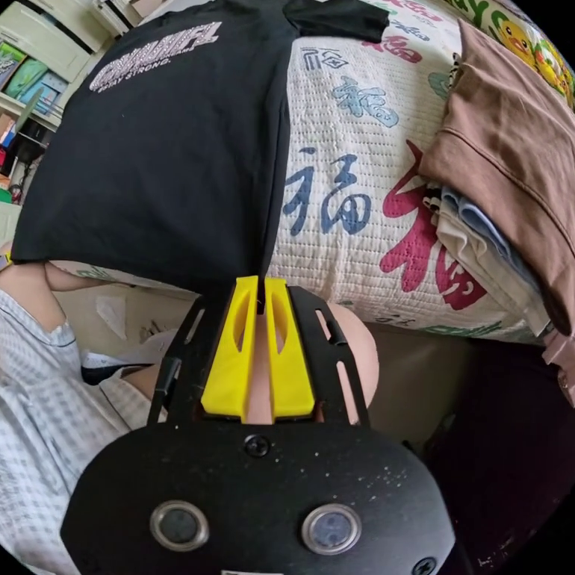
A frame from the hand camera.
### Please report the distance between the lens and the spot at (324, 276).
around 22.8 cm

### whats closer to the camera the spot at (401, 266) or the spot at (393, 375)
the spot at (401, 266)

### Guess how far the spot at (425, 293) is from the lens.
around 22.1 cm

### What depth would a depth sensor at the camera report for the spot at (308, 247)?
around 21.1 cm

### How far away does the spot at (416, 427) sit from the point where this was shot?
around 70.1 cm

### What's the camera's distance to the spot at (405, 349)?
around 69.0 cm

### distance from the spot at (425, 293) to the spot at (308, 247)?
around 15.0 cm

